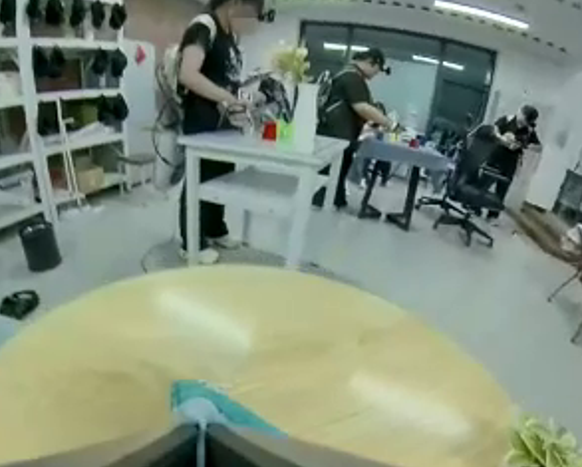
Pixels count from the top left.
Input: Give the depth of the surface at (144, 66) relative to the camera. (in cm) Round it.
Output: About 278 centimetres from the camera.
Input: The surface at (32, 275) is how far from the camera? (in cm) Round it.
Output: About 144 centimetres from the camera.
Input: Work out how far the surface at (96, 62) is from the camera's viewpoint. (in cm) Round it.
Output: Somewhere near 218 centimetres.
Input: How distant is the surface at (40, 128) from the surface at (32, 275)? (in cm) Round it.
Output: Best guess: 124 centimetres.
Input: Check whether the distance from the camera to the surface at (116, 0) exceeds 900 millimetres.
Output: yep
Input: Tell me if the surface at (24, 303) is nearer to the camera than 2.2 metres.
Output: yep
